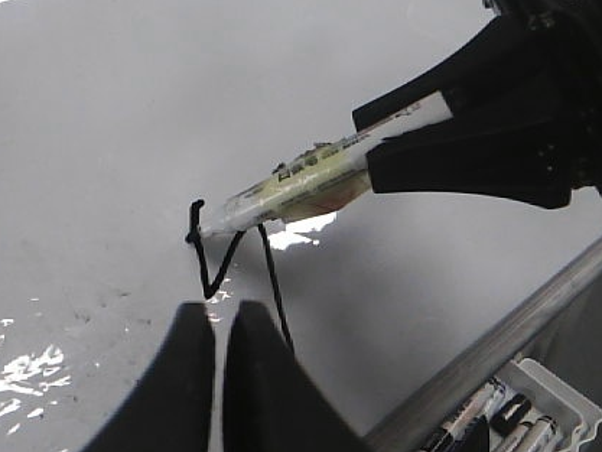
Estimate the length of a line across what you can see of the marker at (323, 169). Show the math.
Physical size: about 2.6 cm
Opposite edges: (313, 148), (343, 206)
Apparent size = sqrt((343 - 313)^2 + (206 - 148)^2) = 65 px
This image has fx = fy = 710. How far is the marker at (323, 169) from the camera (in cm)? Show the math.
Depth = focal length * physical size / apparent size = 710 * 2.6 / 65 = 28.4 cm
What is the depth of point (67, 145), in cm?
28.8
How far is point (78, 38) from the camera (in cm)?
30.4
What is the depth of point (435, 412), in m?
0.36
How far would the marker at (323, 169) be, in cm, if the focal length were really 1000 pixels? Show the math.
Depth = focal length * physical size / apparent size = 1000 * 2.6 / 65 = 40.0 cm
